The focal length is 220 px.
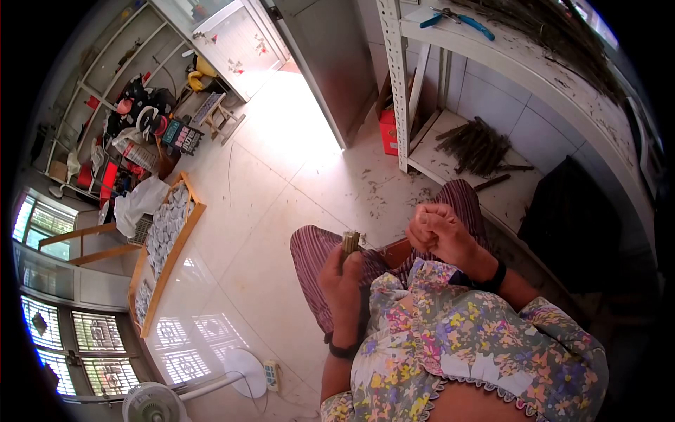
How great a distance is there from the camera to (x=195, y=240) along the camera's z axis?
1426 millimetres

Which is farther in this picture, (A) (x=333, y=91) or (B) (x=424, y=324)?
(A) (x=333, y=91)

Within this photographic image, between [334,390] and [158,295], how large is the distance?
6.695 ft

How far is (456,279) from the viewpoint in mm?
337

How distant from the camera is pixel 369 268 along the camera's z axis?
520 millimetres

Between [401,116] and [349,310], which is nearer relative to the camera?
[349,310]

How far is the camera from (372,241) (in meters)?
1.06

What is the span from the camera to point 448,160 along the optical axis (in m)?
0.88

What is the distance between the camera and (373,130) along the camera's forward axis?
1.23 m

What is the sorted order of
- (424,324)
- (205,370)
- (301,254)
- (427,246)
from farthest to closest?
1. (205,370)
2. (301,254)
3. (427,246)
4. (424,324)

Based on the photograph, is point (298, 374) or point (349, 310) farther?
point (298, 374)

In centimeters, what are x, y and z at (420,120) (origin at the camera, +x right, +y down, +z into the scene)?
(42.8, -56.6, 103.5)

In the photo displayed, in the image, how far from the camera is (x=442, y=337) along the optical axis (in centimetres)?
22.2

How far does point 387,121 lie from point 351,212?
1.622ft

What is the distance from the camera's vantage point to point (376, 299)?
38.0 cm

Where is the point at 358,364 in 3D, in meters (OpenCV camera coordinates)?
(0.024, 0.213, 0.277)

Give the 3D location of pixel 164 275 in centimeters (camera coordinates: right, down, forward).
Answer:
(-155.8, 45.2, 137.3)

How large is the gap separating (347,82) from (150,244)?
2159 millimetres

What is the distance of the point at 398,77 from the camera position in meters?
0.51

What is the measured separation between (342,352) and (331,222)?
2.789ft

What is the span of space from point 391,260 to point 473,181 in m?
0.60

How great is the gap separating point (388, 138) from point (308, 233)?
668mm

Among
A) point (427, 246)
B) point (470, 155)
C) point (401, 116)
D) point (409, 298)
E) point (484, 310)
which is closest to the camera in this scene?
point (484, 310)
